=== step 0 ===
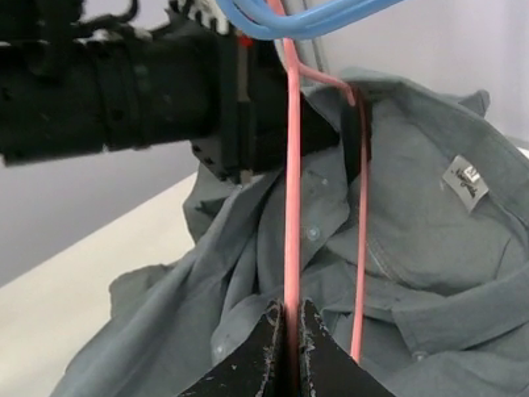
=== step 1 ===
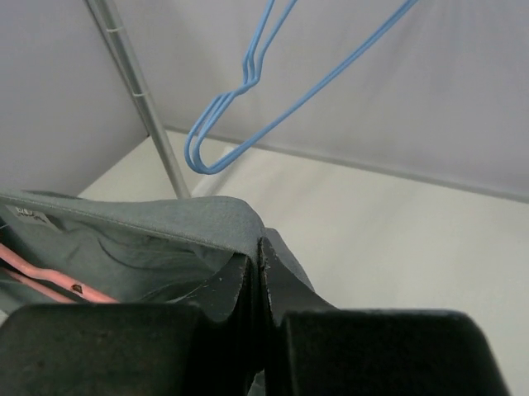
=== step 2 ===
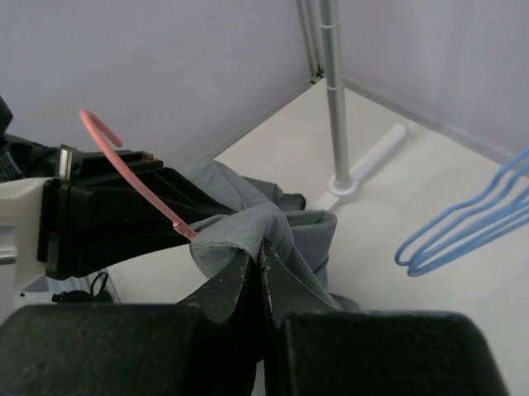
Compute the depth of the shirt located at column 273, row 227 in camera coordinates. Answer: The distance from the camera to the shirt located at column 273, row 227 is 14.7 cm.
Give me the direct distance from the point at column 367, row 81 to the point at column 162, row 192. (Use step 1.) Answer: Going straight from the point at column 367, row 81 to the point at column 162, row 192 covers 45.7 cm.
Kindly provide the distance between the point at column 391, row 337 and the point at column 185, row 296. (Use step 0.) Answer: A straight line from the point at column 391, row 337 to the point at column 185, row 296 would be 15.8 cm long.
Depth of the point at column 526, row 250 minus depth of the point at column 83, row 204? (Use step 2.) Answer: The camera's distance to the point at column 526, row 250 is greater than its distance to the point at column 83, row 204 by 30.9 cm.
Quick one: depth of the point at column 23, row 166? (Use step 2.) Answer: The distance between the lens and the point at column 23, row 166 is 20.6 cm.
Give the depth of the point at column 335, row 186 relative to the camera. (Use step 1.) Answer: The estimated depth of the point at column 335, row 186 from the camera is 62.1 cm.
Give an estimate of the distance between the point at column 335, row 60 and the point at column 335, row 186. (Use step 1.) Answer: The 3D distance between the point at column 335, row 60 and the point at column 335, row 186 comes to 22.5 cm.
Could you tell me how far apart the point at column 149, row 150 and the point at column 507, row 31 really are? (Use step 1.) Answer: From the point at column 149, row 150 to the point at column 507, row 31 it is 73.6 cm.
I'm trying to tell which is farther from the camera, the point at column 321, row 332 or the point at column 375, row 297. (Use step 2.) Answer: Checking the point at column 321, row 332 against the point at column 375, row 297, the farther from the camera turns out to be the point at column 375, row 297.
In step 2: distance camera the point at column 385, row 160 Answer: By my estimate, the point at column 385, row 160 is 64.5 cm from the camera.
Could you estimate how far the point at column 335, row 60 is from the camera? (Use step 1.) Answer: The camera sees the point at column 335, row 60 at a depth of 55.1 cm.
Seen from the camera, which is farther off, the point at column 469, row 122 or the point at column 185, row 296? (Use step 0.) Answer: Ranking the point at column 469, row 122 and the point at column 185, row 296 by depth, the farther comes out as the point at column 185, row 296.
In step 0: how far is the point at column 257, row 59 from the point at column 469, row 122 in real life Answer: The real-world distance between the point at column 469, row 122 and the point at column 257, row 59 is approximately 13.4 cm.
